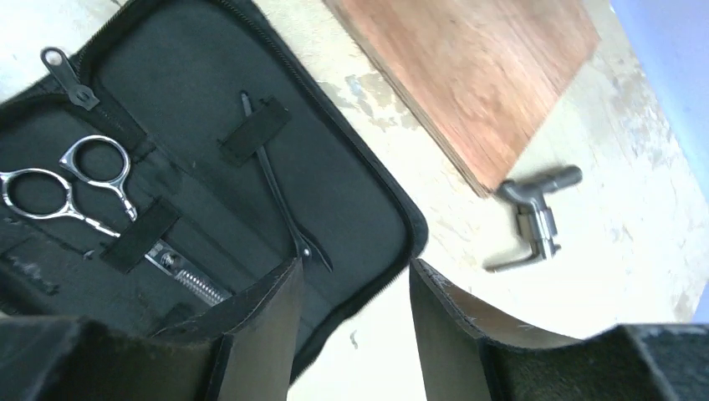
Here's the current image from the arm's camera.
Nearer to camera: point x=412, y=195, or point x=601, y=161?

Point x=412, y=195 is closer.

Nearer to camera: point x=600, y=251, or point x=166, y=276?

Point x=166, y=276 is closer.

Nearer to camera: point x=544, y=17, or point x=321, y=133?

Point x=321, y=133 is closer.

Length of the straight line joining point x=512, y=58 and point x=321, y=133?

Around 189 millimeters.

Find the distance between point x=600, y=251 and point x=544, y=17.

My estimate is 254 millimeters.

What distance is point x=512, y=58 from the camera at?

That's 311 millimeters.

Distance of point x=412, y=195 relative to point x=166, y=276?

It comes to 176 millimeters.

